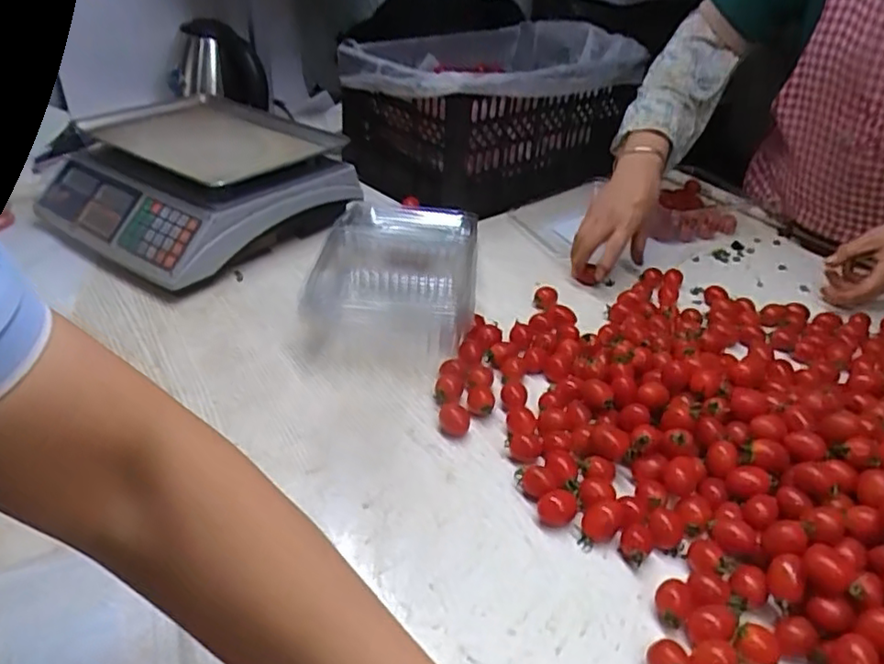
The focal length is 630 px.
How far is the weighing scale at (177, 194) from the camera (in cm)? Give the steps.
Opposite edges: (32, 208), (347, 142)
True size ≈ 47.1 cm
Size in the image = √((347 − 32)² + (208 − 142)²) = 322 px
Distance from the camera = focal length × true size ÷ size in the image = 630 × 47.1 ÷ 322 = 92.2 cm
